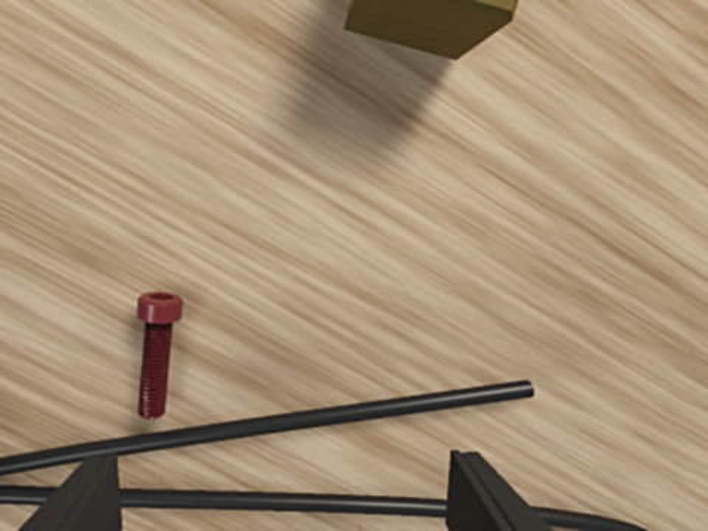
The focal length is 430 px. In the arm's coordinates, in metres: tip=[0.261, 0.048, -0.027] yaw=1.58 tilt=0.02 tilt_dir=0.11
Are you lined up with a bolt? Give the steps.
Bolt: at (157, 350)
Where the gripper would land: (284, 390)
Error right in the picture: about -0.035 m
Error up in the picture: about 0.017 m
Picture right, in the arm's axes = (cos(yaw), sin(yaw)) = (cos(1.58), sin(1.58)) = (-0.009, 1.000)
Picture up, in the arm's axes = (-sin(yaw), cos(yaw)) = (-1.000, -0.009)
Move = error right * picture right + error up * picture up = -0.035 * (-0.009, 1.000) + 0.017 * (-1.000, -0.009) = (-0.017, -0.035) m
Target = tip + move = (0.261, 0.048) + (-0.017, -0.035) = (0.244, 0.013) m
Distance to move = sqrt((-0.017)^2 + (-0.035)^2) = 0.039 m
Lined up (within 0.02 m)? 0.039 >= 0.02, so no
